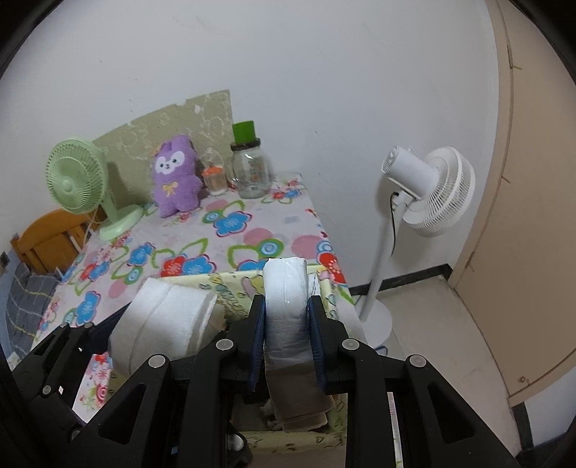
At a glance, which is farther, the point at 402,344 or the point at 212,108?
the point at 402,344

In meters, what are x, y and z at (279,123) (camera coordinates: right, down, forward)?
(-0.019, -0.349, 0.558)

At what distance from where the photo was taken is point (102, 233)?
502mm

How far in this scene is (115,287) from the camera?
0.346m

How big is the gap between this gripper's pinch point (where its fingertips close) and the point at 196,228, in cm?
40.5

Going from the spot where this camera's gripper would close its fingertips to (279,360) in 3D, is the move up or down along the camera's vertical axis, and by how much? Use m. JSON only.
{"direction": "down", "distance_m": 0.020}

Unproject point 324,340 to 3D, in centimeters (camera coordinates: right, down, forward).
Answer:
(1.5, 3.7, 8.2)

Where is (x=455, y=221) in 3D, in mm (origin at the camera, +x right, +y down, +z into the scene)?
(434, -64, 447)

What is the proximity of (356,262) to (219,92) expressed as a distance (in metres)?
0.835

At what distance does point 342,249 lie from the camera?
2.893 feet

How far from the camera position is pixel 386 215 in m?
0.799

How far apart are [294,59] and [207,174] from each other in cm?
39.9

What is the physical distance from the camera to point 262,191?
53.2 cm

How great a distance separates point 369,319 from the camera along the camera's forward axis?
0.977 meters

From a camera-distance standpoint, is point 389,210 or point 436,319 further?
point 436,319

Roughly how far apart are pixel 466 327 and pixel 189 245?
1.334 meters

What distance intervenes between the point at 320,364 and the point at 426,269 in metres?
1.315

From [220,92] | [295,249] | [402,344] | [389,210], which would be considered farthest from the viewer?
[402,344]

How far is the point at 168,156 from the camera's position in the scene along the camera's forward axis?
50.1 centimetres

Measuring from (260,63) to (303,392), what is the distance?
0.663 m

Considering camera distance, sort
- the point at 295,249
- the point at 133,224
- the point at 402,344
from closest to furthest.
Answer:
the point at 295,249
the point at 133,224
the point at 402,344

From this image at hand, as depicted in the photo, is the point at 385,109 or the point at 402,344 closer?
the point at 385,109

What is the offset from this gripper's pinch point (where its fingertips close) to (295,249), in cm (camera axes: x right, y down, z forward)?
(1.4, -3.3, 25.0)

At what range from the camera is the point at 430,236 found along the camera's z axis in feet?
1.797

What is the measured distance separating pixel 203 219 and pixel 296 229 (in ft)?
0.740

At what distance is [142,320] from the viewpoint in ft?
0.295

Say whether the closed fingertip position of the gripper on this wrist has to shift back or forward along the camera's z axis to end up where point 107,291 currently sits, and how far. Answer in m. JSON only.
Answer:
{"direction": "forward", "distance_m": 0.209}
